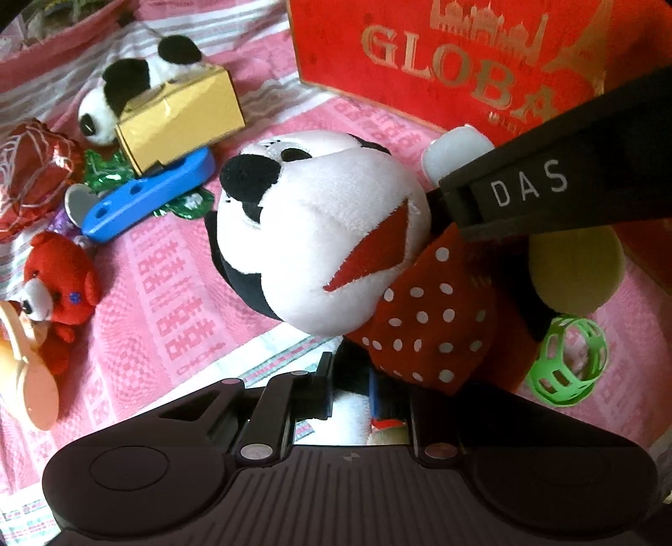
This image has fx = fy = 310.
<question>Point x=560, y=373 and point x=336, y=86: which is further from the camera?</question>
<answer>point x=336, y=86</answer>
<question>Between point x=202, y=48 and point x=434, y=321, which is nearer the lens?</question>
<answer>point x=434, y=321</answer>
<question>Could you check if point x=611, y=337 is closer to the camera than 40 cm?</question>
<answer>Yep</answer>
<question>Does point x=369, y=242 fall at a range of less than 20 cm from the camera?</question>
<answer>Yep</answer>
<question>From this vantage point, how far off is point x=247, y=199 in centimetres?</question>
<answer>10.8</answer>
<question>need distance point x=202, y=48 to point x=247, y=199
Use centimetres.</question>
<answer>44.1</answer>
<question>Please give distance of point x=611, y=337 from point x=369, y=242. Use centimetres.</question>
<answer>21.5</answer>
